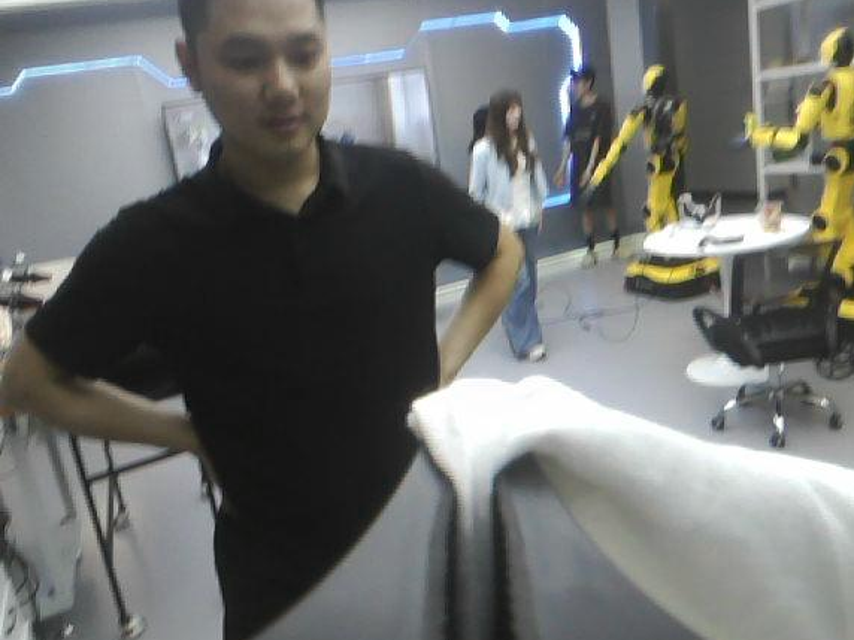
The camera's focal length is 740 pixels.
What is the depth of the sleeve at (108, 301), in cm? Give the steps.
Real size ~ 17.1 cm
Opposite edges: (60, 366), (148, 249)
Apparent size = sqrt((148 - 60)**2 + (366 - 249)**2) = 146 px
Distance = focal length * real size / apparent size = 740 * 17.1 / 146 = 86.7 cm
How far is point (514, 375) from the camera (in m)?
4.16
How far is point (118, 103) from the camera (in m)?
4.50
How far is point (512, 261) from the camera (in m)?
1.09
